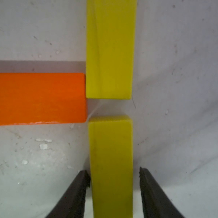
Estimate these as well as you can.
(1) From the wrist cam's point of view, where is the orange painted bar at (12, 98) relative to the gripper's aim, horizontally and vertically in cm? Count right and up as positive.
Solution: -5.8, 6.1
